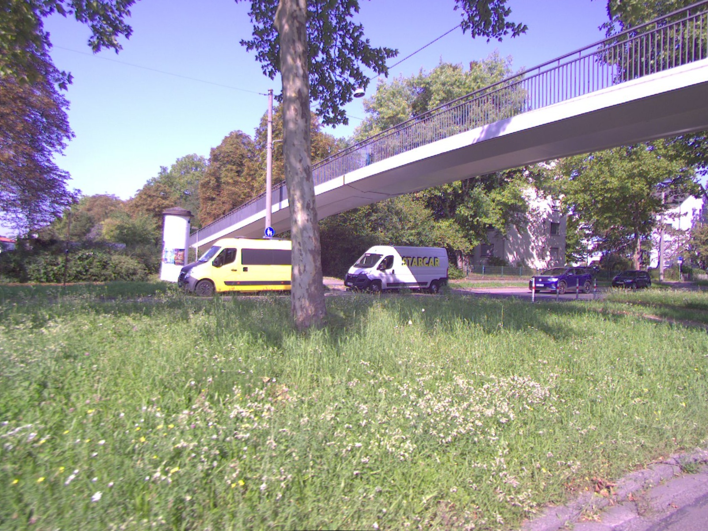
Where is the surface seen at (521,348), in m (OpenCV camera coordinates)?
(2.02, 0.97, 5.37)

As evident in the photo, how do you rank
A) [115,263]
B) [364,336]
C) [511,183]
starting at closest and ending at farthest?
[364,336] → [115,263] → [511,183]

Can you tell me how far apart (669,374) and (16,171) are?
23010mm

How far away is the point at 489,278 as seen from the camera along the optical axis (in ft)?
104

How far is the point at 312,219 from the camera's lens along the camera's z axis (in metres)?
5.61

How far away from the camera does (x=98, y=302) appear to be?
25.1 ft

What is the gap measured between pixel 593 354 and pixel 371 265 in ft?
54.9

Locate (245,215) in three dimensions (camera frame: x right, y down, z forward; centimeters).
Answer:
(-823, -366, 3284)

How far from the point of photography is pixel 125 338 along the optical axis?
4.95m

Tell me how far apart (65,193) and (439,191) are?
2830 centimetres

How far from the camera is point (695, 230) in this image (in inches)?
2668

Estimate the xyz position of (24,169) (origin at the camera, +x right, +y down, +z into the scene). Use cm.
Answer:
(-1468, -410, 1881)

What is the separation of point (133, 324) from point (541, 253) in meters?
51.3

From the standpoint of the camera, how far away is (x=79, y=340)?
489 cm

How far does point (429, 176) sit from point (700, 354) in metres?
14.2

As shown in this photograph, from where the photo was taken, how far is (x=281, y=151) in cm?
554

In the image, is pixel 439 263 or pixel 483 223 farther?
pixel 483 223

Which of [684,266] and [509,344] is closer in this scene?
[509,344]

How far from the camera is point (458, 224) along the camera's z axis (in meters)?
38.2

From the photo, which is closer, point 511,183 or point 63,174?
point 63,174

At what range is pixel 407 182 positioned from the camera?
20733 mm

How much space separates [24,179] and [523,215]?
119 feet

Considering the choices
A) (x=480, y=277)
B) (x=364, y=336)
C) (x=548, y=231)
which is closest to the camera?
(x=364, y=336)
